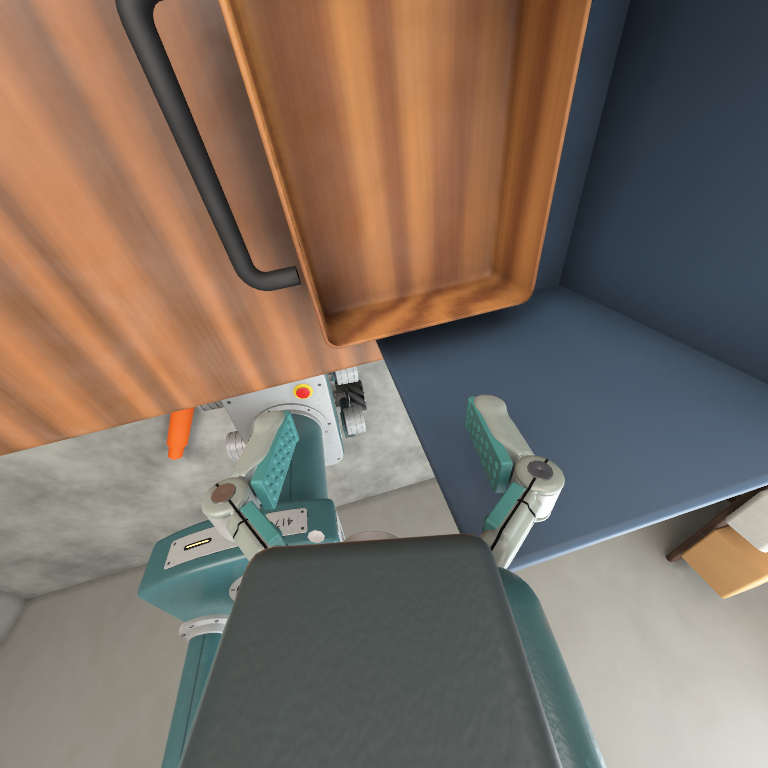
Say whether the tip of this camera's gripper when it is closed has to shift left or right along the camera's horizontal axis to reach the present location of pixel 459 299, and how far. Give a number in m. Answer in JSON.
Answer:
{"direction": "right", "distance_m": 0.063}

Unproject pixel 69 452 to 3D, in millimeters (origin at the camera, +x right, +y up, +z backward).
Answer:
(-1299, -283, -1195)

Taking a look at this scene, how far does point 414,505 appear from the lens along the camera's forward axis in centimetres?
183.8

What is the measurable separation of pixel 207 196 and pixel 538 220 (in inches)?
7.81

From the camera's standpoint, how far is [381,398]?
55.94 inches

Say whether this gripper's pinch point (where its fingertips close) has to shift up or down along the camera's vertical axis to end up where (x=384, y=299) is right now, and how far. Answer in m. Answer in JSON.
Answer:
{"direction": "up", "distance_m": 0.087}

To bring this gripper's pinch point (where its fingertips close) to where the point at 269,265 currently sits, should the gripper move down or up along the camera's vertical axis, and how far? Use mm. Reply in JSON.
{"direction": "up", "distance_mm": 107}

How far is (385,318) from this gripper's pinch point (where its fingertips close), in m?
0.13

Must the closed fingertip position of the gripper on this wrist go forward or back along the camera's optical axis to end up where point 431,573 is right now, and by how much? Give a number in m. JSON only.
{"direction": "back", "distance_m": 0.086}

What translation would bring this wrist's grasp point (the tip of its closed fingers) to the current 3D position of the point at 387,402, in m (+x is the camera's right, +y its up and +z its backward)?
(0.019, -0.079, -1.327)

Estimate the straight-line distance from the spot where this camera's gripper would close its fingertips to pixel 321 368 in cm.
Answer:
18.9

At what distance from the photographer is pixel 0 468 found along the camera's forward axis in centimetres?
116.5

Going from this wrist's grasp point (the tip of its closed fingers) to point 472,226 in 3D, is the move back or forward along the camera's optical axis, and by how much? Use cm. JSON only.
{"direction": "forward", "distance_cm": 11.4}

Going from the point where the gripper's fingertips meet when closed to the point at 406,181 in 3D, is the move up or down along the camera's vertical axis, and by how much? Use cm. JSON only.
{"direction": "up", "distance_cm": 15.6}

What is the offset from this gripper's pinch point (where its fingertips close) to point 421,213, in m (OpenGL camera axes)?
(0.030, 0.142, -0.099)

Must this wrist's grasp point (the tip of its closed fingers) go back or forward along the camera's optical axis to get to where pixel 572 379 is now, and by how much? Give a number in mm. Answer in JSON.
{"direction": "forward", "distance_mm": 64}

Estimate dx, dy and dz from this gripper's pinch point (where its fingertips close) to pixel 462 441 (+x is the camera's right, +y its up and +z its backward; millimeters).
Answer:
(45, -18, -39)

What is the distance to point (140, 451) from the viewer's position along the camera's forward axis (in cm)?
127.5

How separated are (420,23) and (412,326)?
16.6 cm

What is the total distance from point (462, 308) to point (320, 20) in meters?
0.18
